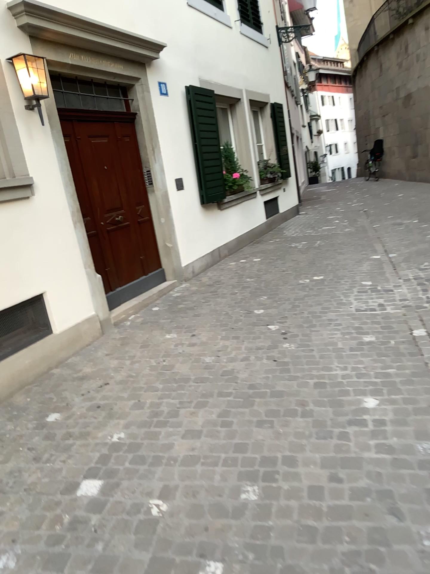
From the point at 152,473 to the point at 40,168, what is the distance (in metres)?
2.69

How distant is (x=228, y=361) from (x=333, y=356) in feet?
2.51

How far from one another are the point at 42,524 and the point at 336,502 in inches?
51.4

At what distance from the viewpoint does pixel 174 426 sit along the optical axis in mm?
2754

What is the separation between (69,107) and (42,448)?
3208mm

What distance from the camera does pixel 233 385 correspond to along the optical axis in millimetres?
3156

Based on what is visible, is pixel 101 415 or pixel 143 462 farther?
pixel 101 415

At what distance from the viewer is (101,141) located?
16.1 feet

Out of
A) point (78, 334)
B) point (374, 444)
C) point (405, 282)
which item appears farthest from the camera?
point (405, 282)

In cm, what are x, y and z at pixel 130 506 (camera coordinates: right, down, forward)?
(-39, 100, 216)

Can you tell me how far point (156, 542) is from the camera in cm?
193

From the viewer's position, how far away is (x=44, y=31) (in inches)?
154

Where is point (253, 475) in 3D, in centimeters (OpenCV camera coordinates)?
(18, 90, 225)

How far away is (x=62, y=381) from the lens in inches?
141

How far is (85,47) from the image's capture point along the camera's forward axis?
447 cm

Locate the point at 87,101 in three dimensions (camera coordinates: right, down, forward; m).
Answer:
(-1.27, -1.83, 4.73)

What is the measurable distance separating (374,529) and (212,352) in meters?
2.05

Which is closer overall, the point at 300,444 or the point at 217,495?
the point at 217,495

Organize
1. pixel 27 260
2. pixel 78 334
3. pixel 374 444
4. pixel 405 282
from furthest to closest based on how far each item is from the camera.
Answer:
pixel 405 282 → pixel 78 334 → pixel 27 260 → pixel 374 444

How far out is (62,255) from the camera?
407cm

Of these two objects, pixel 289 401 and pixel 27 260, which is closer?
pixel 289 401

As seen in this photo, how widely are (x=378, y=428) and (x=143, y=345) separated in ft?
7.22

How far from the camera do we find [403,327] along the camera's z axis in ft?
12.2
